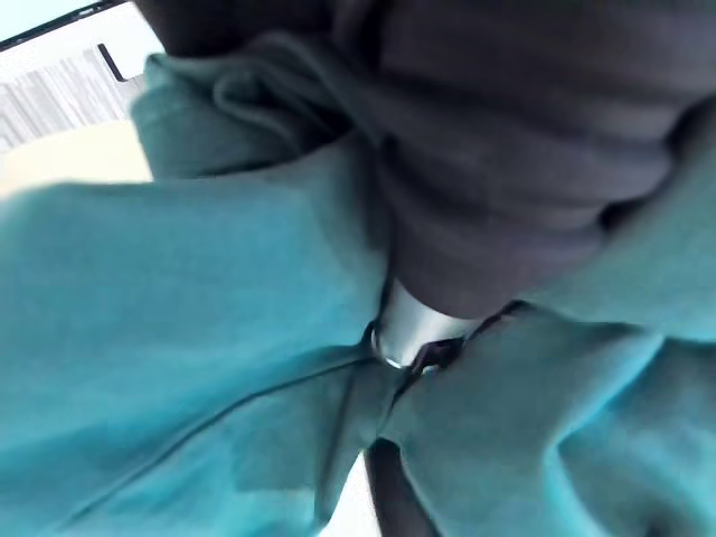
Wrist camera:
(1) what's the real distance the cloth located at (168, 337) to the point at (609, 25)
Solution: 0.077 m
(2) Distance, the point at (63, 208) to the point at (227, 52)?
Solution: 0.038 m
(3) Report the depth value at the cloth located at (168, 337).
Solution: 0.065 m
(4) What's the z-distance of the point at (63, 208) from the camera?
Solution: 0.052 m
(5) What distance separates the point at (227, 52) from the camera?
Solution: 0.060 m
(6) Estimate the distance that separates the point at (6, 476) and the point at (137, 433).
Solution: 0.021 m
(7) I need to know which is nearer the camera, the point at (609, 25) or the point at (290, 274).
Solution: the point at (609, 25)
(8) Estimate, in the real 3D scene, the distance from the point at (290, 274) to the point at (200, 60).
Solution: 0.042 m
